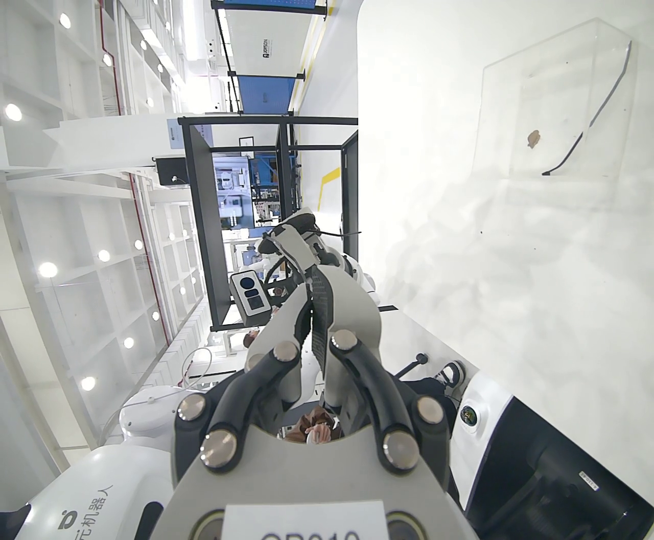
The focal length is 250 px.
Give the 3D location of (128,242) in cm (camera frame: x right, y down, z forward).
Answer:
(-323.7, -44.0, 400.6)

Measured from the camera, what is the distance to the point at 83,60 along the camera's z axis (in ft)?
9.302

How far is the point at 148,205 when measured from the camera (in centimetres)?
406.4

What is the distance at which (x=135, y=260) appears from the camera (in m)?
4.138

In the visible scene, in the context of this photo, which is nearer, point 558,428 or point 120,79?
point 558,428

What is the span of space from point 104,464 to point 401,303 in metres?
0.488

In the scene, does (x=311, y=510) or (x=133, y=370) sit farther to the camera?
(x=133, y=370)

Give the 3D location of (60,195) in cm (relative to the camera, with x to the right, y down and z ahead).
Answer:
(-319.0, -91.2, 276.7)

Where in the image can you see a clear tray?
(552, 66)

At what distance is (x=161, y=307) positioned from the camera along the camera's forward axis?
172.89 inches

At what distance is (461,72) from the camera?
267mm

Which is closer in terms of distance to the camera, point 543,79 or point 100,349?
point 543,79

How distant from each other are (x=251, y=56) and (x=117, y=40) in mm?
2281

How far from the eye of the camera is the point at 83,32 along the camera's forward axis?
8.893 feet

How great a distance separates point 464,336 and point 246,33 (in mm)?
3560

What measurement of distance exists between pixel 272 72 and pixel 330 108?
140.2 centimetres

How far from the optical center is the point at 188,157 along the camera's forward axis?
0.812 metres

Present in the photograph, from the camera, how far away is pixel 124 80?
3320mm
